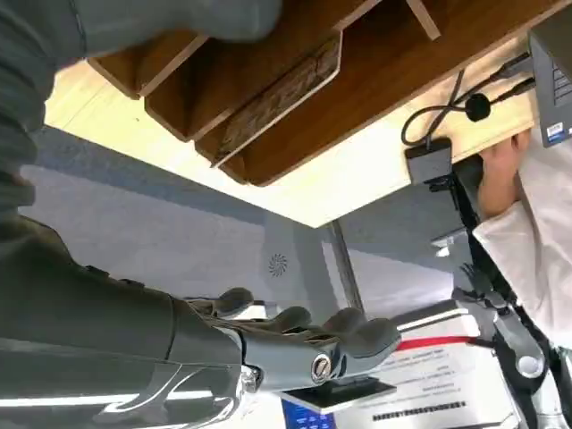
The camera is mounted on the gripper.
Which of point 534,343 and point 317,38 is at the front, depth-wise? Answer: Point 317,38.
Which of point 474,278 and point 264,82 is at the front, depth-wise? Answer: Point 264,82.
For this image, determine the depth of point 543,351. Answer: 154 cm.
